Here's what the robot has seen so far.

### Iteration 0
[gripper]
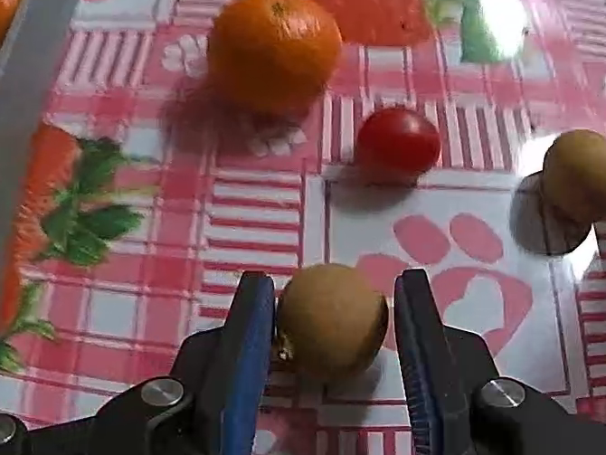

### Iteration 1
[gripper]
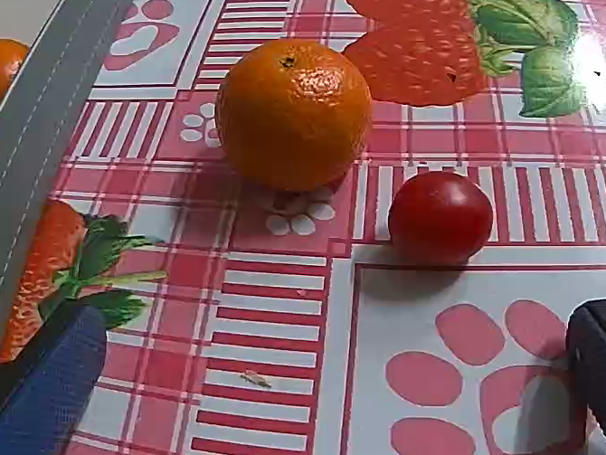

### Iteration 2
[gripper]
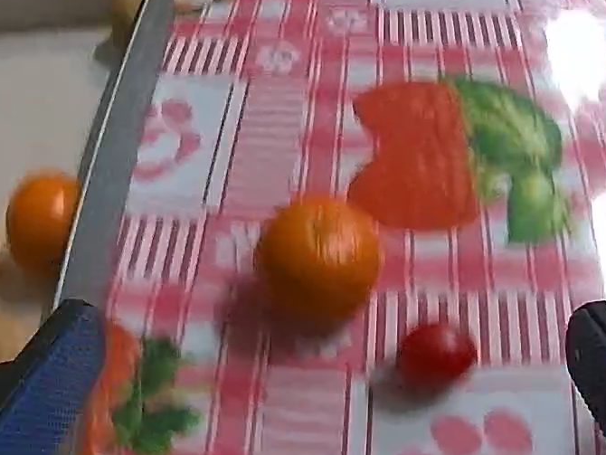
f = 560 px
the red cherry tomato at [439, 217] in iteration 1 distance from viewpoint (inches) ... 4.7
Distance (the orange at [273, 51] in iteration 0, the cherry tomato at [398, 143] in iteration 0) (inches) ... 1.6
